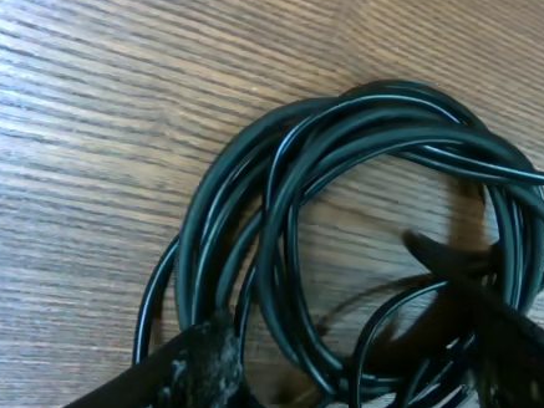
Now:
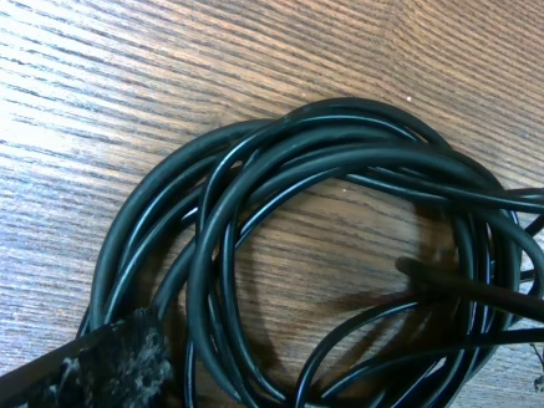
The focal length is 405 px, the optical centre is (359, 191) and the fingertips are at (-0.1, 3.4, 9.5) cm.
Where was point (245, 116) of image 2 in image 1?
[193, 111]
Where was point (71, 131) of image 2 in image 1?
[0, 131]
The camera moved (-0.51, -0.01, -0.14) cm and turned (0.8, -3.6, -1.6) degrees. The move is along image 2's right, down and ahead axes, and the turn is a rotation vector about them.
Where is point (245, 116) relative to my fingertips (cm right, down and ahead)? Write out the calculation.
Match in image 1: (193, 111)
Lens distortion: small
With the camera's turn undone = (193, 111) rotated by (-0.8, 3.6, 1.6) degrees = (225, 114)
Parallax in x = 225 - 245 = -20 px
Pixels from centre = 225 - 359 = -134 px
Depth = (focal length * move right - pixels from centre * move ahead) / parallax = (405 * (-0.51) - (-134) * (-0.14)) / (-20) = (-206.55 - 18.76) / (-20) = -225.31 / (-20) = 11.3 cm
Right of the camera = (x - centre x) * depth / focal length = (245 - 359) * 11.3 / 405 = -3.2 cm
Down from the camera = (y - centre y) * depth / focal length = (116 - 191) * 11.3 / 405 = -2.1 cm
Offset = (right, down, depth) - fingertips = (-3.2, -2.1, 11.3) - (-0.1, 3.4, 9.5) = (-3.1, -5.5, 1.8) cm
Would closing now pinch that exact spot? no
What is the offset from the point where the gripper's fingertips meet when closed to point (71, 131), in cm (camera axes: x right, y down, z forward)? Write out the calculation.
Match in image 1: (0, 131)
Lens distortion: small
With the camera's turn undone = (0, 131) rotated by (-0.8, 3.6, 1.6) degrees = (45, 131)
Parallax in x = 45 - 71 = -26 px
Pixels from centre = 45 - 359 = -314 px
Depth = (focal length * move right - pixels from centre * move ahead) / parallax = (405 * (-0.51) - (-314) * (-0.14)) / (-26) = (-206.55 - 43.96) / (-26) = -250.51 / (-26) = 9.6 cm
Right of the camera = (x - centre x) * depth / focal length = (71 - 359) * 9.6 / 405 = -6.8 cm
Down from the camera = (y - centre y) * depth / focal length = (131 - 191) * 9.6 / 405 = -1.4 cm
Offset = (right, down, depth) - fingertips = (-6.8, -1.4, 9.6) - (-0.1, 3.4, 9.5) = (-6.7, -4.8, 0.1) cm
Would closing now pinch that exact spot? no
